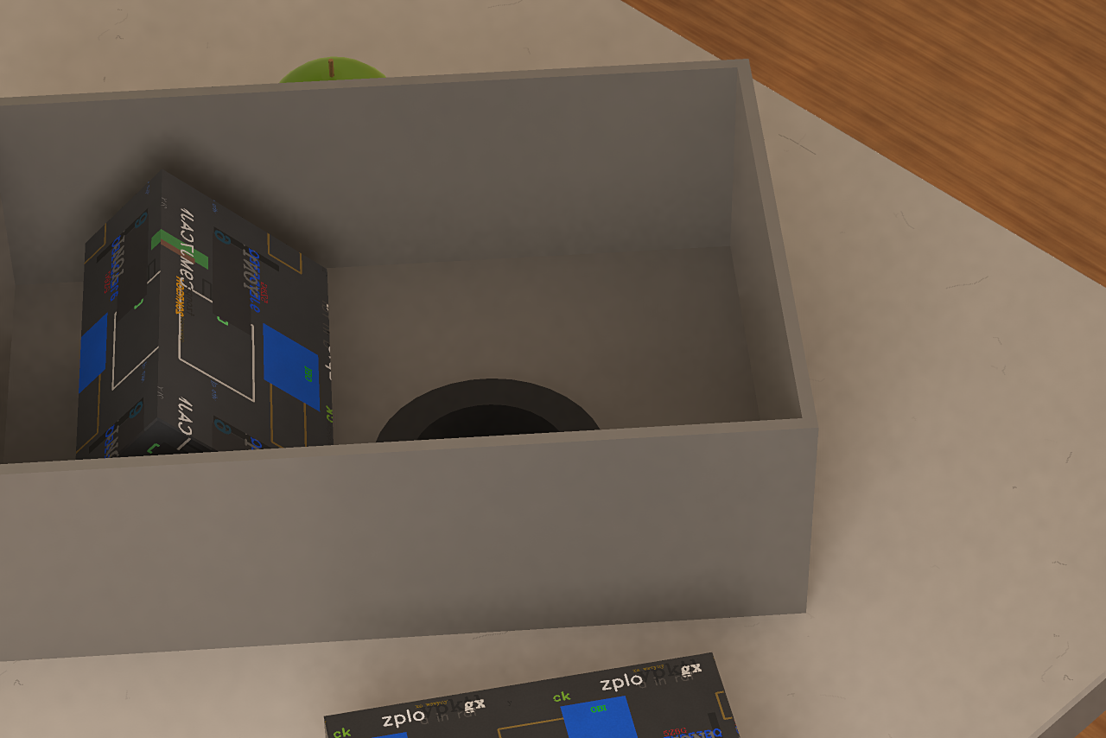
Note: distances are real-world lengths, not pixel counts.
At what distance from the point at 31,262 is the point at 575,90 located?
292 millimetres

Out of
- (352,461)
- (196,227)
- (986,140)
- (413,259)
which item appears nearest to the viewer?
(352,461)

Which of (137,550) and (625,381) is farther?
(625,381)

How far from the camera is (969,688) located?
147.4 centimetres

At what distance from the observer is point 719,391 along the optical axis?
1611mm

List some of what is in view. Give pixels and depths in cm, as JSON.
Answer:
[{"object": "box", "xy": [199, 334], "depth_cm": 149.9}]

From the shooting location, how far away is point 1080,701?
147.2 centimetres

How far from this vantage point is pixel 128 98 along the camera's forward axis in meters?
1.595

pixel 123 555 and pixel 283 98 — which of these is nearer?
pixel 123 555

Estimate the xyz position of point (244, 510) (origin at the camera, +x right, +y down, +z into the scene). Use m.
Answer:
(-0.135, 0.062, 1.434)

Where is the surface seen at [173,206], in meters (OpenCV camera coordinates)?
(-0.180, -0.077, 1.548)

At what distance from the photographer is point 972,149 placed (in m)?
3.032

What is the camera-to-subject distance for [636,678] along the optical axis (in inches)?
55.01

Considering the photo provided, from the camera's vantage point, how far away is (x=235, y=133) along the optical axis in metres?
1.614

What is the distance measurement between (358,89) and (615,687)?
0.363 meters

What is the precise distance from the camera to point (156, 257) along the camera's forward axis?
151.7 cm

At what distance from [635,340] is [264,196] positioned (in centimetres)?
20.0

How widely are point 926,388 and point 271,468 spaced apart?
36.6 centimetres
